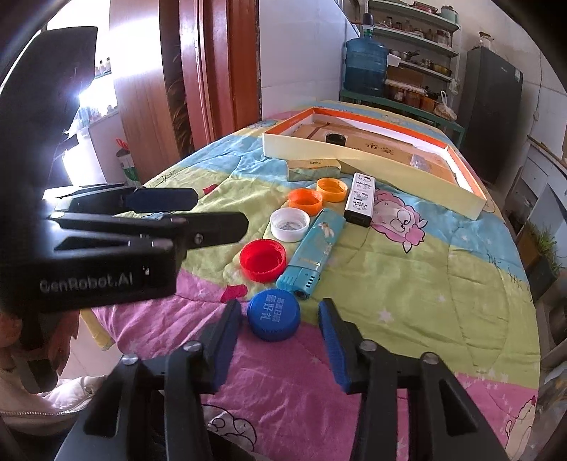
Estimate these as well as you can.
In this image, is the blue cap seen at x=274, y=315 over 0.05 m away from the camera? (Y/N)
Y

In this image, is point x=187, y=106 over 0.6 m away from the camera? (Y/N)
N

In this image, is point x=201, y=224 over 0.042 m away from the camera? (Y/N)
Y

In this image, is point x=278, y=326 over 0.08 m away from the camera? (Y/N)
Y

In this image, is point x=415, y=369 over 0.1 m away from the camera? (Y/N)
N

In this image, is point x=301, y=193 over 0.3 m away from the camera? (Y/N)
N

